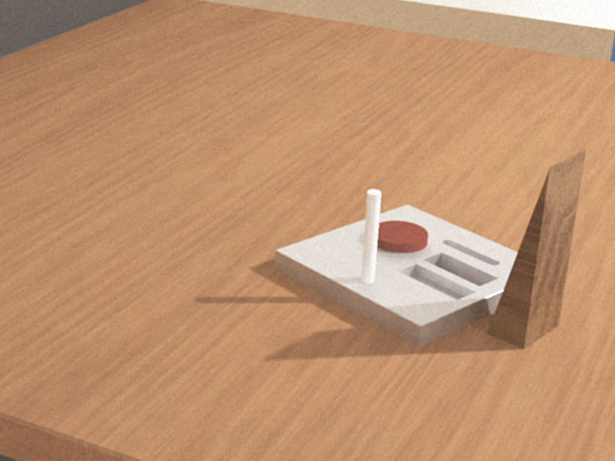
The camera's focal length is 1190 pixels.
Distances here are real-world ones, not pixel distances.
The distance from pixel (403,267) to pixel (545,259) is 0.117 m.
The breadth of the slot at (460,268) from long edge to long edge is 0.021 m.
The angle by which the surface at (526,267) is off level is 90 degrees.
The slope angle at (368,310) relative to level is 90 degrees.
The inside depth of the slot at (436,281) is 0.007 m.
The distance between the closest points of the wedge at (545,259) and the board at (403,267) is 0.010 m.
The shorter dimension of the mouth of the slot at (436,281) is 0.020 m.
